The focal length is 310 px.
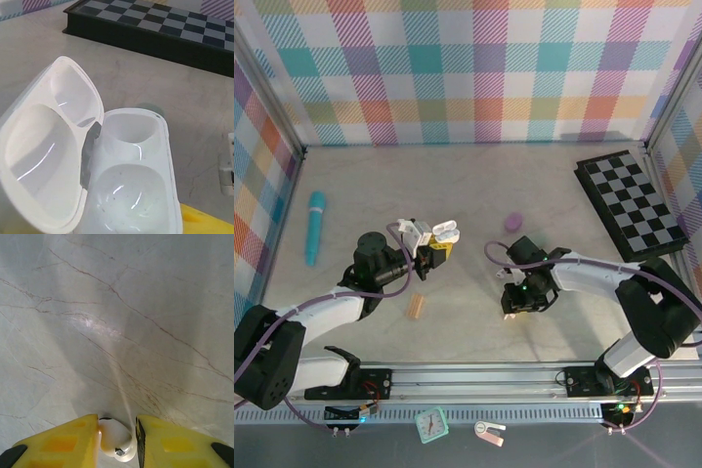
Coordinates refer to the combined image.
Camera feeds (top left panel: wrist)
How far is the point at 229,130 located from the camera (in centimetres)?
41.6

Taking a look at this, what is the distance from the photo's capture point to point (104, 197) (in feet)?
0.22

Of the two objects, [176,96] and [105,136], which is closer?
[105,136]

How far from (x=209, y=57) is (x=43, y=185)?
52.3 centimetres

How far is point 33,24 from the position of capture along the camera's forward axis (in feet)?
1.99

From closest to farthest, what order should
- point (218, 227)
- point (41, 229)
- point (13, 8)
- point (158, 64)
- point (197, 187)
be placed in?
1. point (41, 229)
2. point (218, 227)
3. point (197, 187)
4. point (158, 64)
5. point (13, 8)

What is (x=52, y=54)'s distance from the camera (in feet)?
1.70

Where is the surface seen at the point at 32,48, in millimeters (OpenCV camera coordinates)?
(-144, -116, 526)

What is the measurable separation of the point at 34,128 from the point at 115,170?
0.86 inches

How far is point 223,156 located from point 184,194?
0.287 ft

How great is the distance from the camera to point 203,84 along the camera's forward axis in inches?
19.96

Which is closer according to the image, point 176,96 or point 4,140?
point 4,140

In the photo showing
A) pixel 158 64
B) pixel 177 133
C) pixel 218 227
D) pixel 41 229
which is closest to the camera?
pixel 41 229

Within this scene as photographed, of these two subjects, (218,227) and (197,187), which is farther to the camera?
(197,187)

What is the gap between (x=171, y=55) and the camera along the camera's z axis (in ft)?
1.81

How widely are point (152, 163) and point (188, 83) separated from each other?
445 millimetres

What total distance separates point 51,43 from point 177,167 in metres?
0.33

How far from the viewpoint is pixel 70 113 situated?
0.08m

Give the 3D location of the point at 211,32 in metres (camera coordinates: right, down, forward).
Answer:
(0.181, -0.163, 0.584)

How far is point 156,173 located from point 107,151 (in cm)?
1.6

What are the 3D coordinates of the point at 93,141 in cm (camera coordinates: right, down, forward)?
(-0.6, 0.7, 8.3)

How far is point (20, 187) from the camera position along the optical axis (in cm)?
5.0

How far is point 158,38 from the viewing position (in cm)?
54.5
